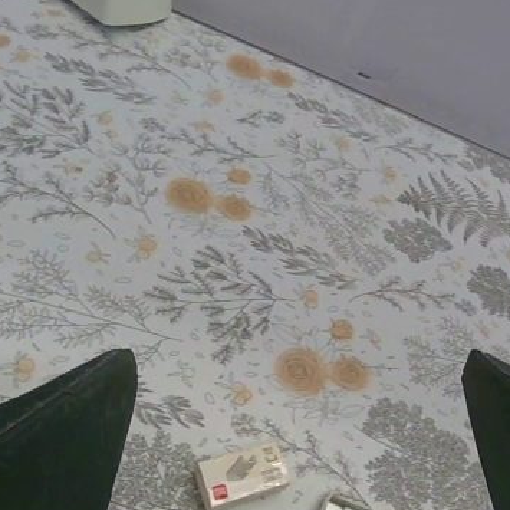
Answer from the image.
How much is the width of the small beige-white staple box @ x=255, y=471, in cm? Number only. 3.0
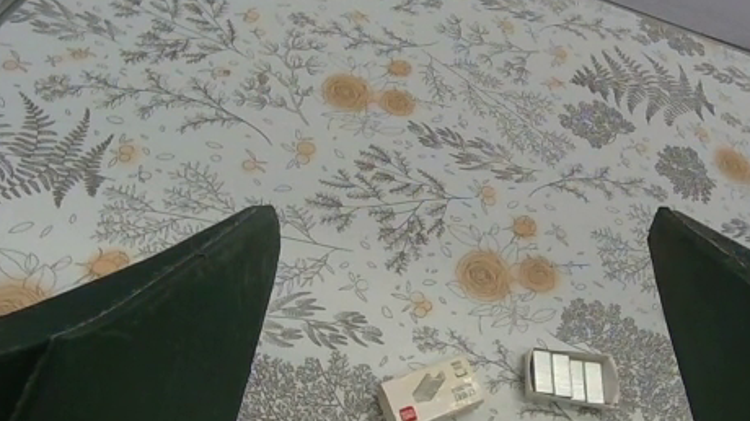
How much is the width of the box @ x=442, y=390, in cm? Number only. 3.0
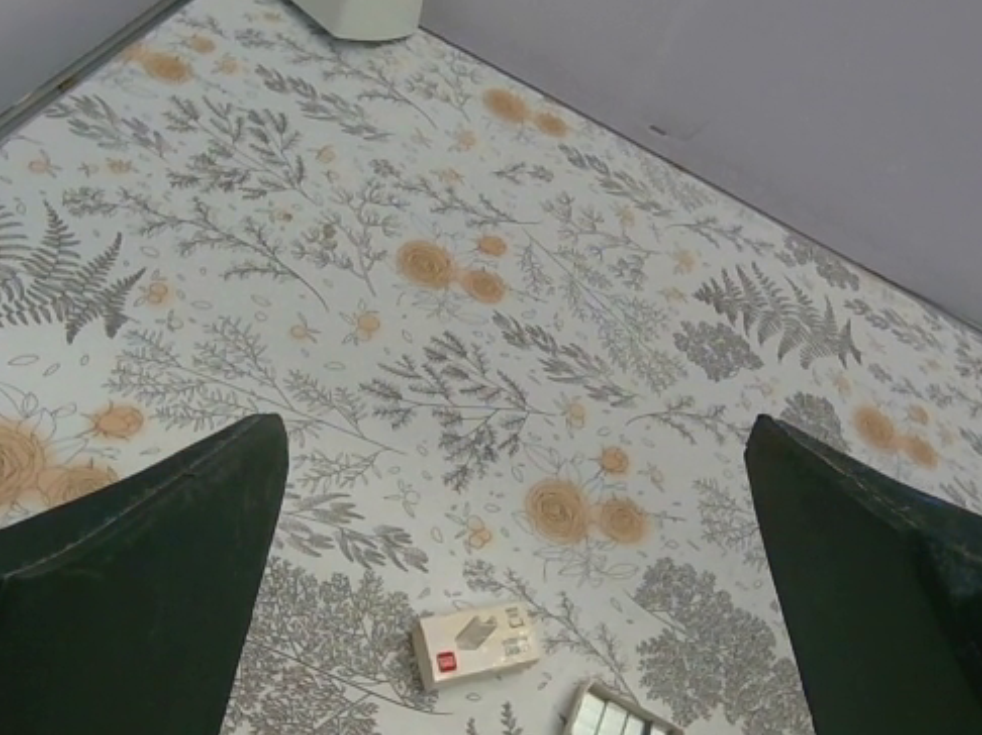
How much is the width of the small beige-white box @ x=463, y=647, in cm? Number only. 3.0
